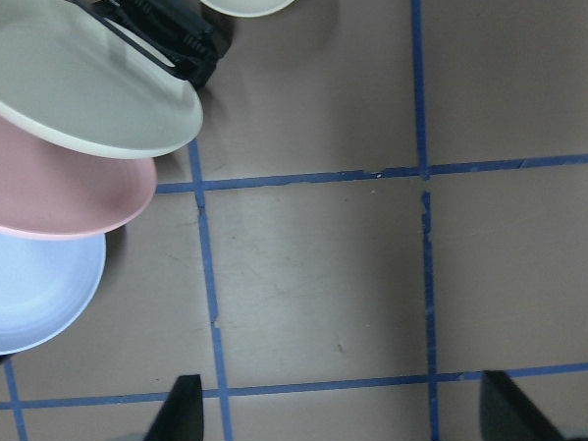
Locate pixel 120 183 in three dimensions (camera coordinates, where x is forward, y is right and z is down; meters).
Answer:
(0.425, -0.161, -0.035)

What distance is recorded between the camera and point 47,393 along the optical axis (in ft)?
1.74

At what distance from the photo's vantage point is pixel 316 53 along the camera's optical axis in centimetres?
46.4

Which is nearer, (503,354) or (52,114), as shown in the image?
(52,114)

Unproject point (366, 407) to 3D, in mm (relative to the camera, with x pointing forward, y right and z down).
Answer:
(530, 85, 218)

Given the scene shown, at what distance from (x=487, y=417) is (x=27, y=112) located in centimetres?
32.0

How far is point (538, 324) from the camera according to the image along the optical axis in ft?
1.68

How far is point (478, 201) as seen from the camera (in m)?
0.49

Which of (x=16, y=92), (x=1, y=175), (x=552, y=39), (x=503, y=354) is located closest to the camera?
(x=16, y=92)

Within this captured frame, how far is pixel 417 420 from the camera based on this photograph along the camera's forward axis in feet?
1.75

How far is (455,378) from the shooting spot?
0.52 meters

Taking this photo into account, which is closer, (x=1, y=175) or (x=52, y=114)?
(x=52, y=114)

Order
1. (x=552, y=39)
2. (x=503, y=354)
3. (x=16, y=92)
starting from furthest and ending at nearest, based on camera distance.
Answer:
(x=503, y=354) > (x=552, y=39) > (x=16, y=92)

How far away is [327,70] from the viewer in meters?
0.47

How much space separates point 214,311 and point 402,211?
9.30 inches

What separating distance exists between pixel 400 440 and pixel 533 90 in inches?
16.51

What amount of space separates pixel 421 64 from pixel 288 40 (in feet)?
0.45

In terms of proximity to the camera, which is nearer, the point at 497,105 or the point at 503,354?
the point at 497,105

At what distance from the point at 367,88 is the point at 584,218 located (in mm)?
276

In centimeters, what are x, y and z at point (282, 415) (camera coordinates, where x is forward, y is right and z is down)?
(53.3, -1.4, 22.9)

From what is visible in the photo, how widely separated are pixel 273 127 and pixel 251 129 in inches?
0.89

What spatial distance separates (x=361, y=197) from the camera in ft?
1.60

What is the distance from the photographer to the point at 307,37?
0.46 meters
